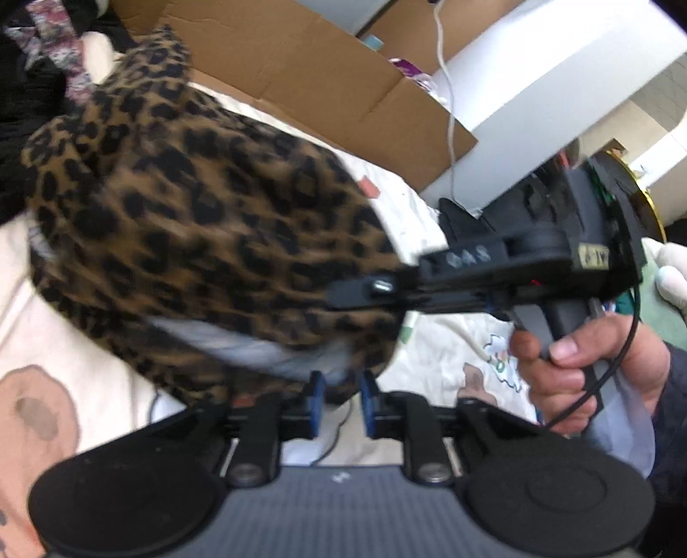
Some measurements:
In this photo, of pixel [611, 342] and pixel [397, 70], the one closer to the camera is pixel [611, 342].
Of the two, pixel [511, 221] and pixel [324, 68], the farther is pixel [511, 221].
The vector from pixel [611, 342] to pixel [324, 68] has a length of 24.5 inches.
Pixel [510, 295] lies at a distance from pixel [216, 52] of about 24.8 inches.
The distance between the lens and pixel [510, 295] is 5.5 inches.
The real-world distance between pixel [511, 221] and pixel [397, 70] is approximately 25.3 inches.
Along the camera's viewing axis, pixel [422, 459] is 2.3 inches out.
